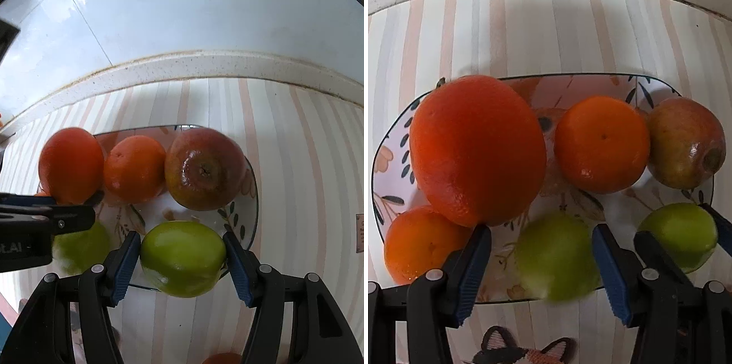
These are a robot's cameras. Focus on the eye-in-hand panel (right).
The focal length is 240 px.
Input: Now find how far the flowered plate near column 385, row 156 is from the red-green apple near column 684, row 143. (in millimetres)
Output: about 204 mm
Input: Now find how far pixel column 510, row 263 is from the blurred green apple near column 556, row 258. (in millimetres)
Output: about 59 mm
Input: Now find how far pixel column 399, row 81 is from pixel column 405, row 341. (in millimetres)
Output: about 267 mm
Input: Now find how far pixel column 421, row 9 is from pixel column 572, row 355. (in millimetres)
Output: about 383 mm
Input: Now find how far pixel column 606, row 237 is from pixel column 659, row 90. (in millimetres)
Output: about 130 mm
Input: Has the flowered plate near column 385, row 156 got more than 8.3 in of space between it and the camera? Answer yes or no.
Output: no
